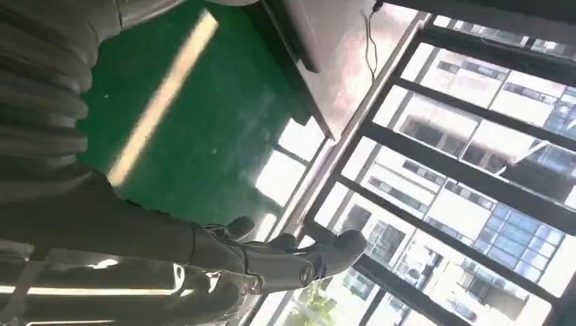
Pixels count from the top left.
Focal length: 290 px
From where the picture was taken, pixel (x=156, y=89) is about 15.1 in away.
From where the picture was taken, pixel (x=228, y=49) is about 17.6 in away.
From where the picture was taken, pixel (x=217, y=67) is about 17.6 in away.
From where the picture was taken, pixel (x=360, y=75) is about 28.6 in away.
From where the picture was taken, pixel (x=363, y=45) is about 25.6 in away.
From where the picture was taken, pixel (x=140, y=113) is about 15.0 in away.
